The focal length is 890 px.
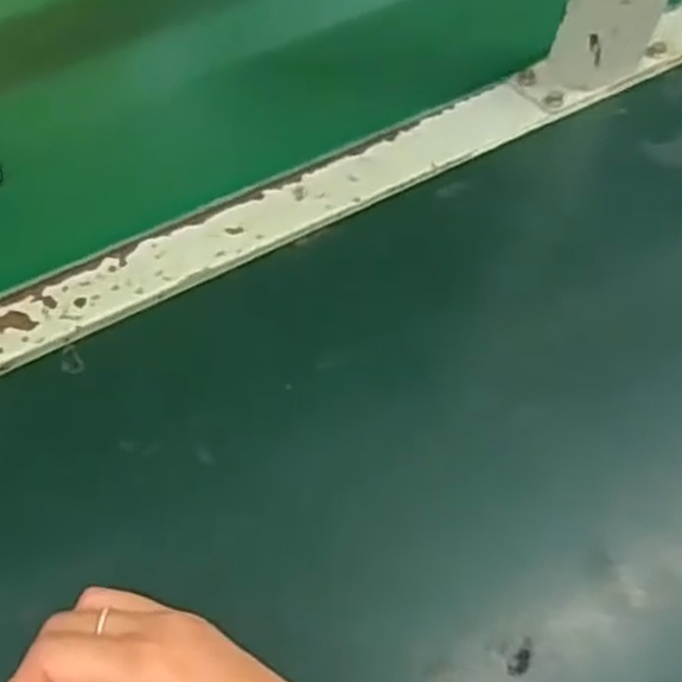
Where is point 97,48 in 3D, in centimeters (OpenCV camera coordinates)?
(-18.3, -21.9, 63.9)

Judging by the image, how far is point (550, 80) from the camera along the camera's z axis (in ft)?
1.917

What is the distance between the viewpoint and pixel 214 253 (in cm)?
48.5

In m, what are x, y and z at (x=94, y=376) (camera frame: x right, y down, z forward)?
(-0.124, 0.018, 0.428)

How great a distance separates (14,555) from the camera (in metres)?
0.375

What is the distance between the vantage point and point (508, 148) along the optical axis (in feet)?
1.823

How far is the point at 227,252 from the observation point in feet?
1.595

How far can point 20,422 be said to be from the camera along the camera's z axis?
1.343 feet

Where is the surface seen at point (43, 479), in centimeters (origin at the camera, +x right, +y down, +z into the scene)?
(-14.0, 6.5, 39.4)

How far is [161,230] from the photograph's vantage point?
494 mm

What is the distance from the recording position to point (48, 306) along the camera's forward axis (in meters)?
0.450

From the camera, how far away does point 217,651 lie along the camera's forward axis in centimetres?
31.6
